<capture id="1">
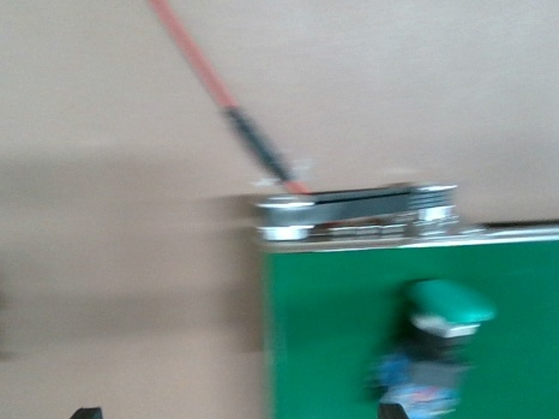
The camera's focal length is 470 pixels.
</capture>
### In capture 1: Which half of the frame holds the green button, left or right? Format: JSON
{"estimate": "right"}

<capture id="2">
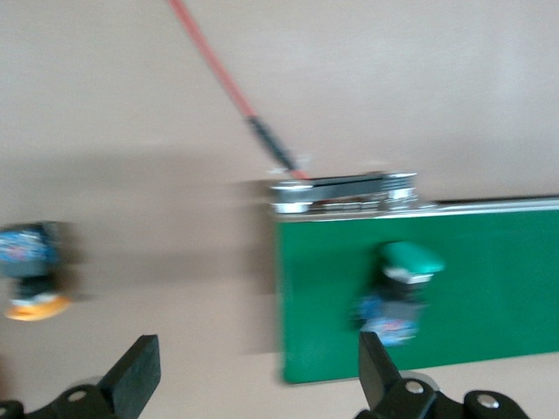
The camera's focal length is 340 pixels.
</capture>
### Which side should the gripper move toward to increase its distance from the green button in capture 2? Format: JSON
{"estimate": "left"}

